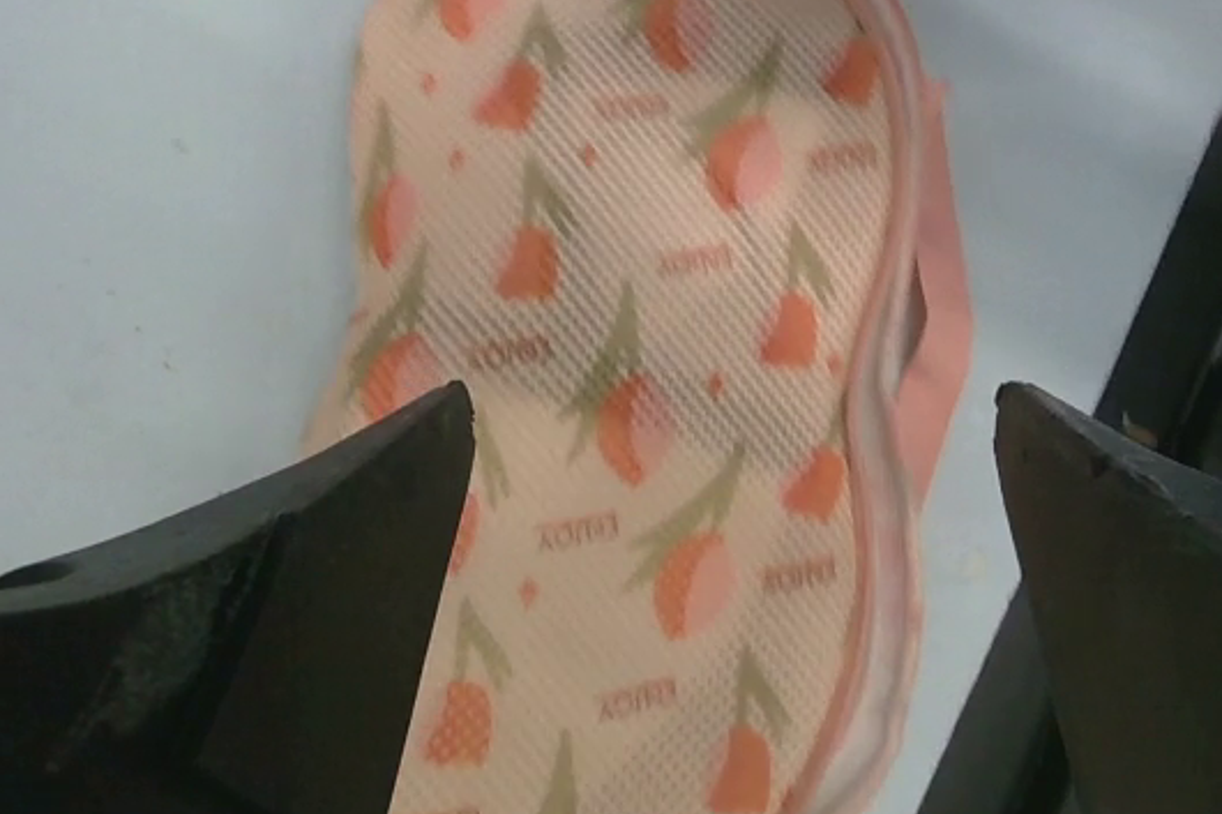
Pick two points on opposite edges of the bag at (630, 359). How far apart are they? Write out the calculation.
Actual span ≈ 19.8 cm
Edges: (347, 349), (965, 372)
Span in the image = sqrt((965 - 347)^2 + (372 - 349)^2) = 618 px
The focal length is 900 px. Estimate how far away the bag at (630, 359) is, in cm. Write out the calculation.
Depth = focal length * actual span / span in the image = 900 * 19.8 / 618 = 28.8 cm
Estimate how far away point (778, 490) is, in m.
0.267
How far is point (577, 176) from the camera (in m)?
0.282
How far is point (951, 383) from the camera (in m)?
0.308
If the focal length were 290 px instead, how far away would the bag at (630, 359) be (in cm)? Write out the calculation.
Depth = focal length * actual span / span in the image = 290 * 19.8 / 618 = 9.3 cm
